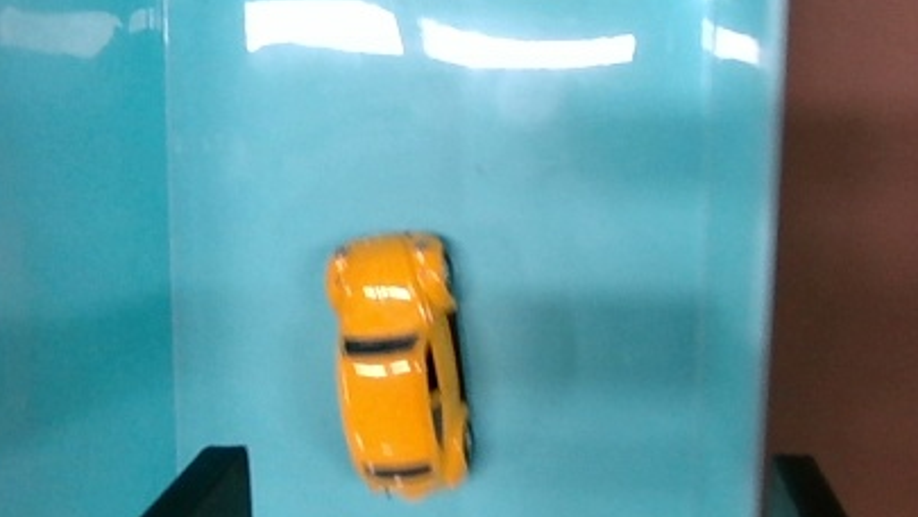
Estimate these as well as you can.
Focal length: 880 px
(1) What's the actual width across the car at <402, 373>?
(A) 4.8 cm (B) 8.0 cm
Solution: A
